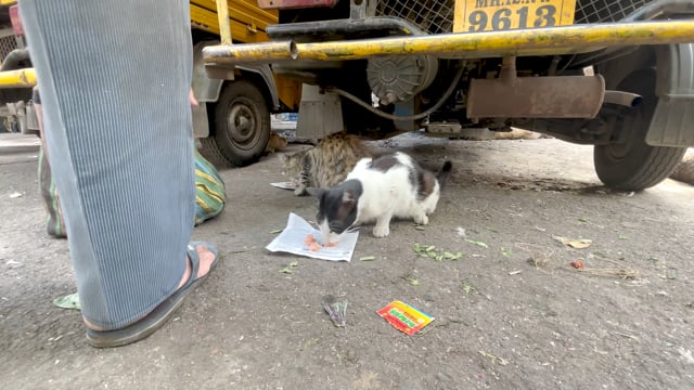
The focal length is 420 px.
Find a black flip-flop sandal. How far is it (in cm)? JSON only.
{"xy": [158, 311], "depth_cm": 67.6}
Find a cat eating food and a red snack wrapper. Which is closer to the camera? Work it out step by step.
Cat eating food: pixel (380, 195), depth ≈ 106.4 cm
Red snack wrapper: pixel (405, 317), depth ≈ 71.7 cm
Comparison: 71.7 < 106.4
Closer to the camera: red snack wrapper
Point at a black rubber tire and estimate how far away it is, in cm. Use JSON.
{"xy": [635, 150], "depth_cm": 138.5}
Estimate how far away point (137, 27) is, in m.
0.565
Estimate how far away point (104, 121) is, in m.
0.556
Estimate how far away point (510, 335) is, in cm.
67.8
